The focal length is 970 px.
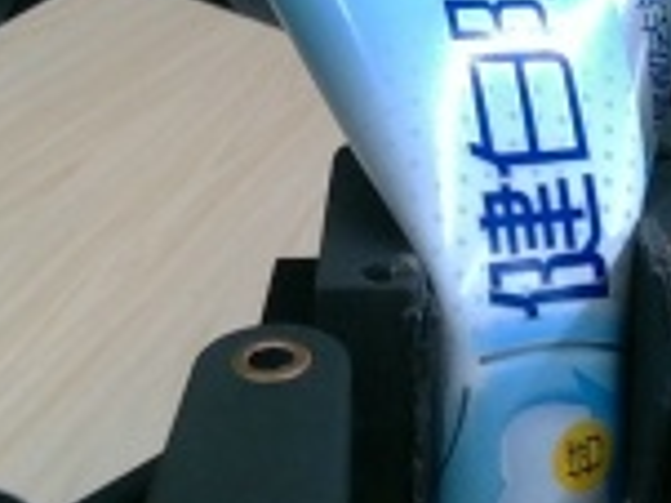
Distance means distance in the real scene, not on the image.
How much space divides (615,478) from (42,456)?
0.31 metres

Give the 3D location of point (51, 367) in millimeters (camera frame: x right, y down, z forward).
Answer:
(-108, 43, 389)

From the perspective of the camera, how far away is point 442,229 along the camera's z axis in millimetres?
82

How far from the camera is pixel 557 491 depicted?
0.09 meters

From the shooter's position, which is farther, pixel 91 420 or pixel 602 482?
pixel 91 420

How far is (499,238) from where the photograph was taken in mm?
83

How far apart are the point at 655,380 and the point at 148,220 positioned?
0.39 metres

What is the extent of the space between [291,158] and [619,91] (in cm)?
41.6

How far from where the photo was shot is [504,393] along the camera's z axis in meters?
0.08

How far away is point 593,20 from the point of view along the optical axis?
0.08 meters

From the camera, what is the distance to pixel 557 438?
85 mm

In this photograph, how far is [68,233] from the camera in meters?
0.44

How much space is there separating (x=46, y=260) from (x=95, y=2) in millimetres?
222

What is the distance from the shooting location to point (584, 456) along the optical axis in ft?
0.28

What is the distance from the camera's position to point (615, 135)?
0.08m

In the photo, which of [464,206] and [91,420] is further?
[91,420]

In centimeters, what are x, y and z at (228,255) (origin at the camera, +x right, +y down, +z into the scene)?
(-4.6, 0.1, 44.1)

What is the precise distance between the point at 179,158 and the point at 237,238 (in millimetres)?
64

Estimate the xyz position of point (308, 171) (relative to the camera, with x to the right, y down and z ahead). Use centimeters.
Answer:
(-1.2, -4.1, 48.8)

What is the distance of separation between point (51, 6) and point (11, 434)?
30.7cm
